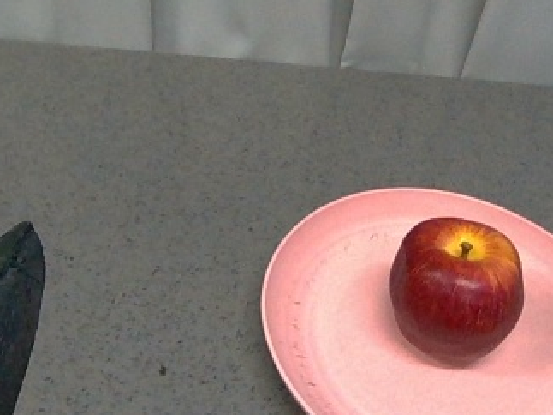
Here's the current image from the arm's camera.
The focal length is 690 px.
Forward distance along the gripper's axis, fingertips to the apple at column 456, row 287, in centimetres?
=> 19.9 cm
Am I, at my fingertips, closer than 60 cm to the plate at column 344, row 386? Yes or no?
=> yes
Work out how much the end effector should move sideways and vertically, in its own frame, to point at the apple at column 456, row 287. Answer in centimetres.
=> 9.9 cm to the right, 20.0 cm down
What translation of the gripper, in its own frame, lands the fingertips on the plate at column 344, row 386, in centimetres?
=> 4.1 cm to the right, 26.3 cm down, 18.5 cm forward
